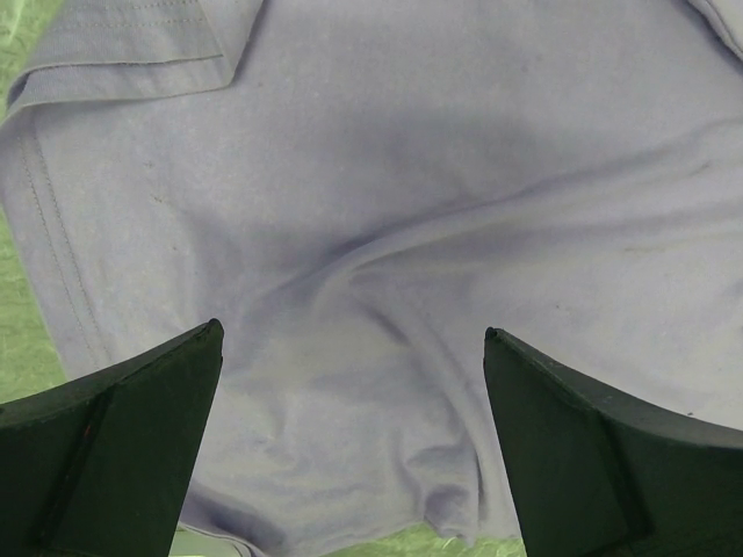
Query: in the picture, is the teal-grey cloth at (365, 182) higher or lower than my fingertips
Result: Higher.
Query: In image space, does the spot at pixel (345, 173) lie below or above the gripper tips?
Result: Above.
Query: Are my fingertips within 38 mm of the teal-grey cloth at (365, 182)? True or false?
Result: False.
